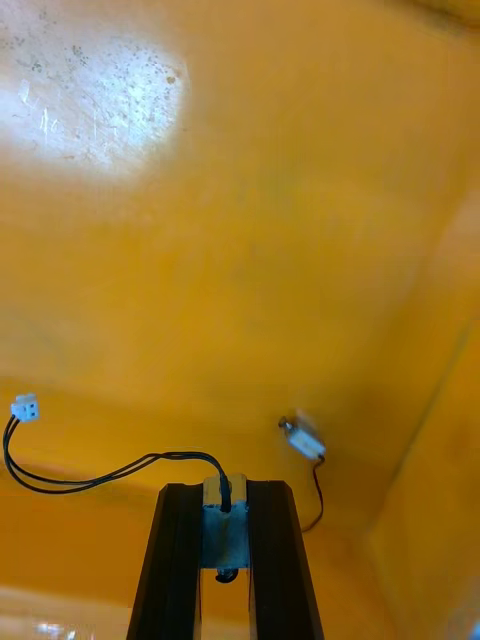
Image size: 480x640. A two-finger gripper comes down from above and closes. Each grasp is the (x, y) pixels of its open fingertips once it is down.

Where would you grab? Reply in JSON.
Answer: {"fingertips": [[281, 453], [319, 412]]}

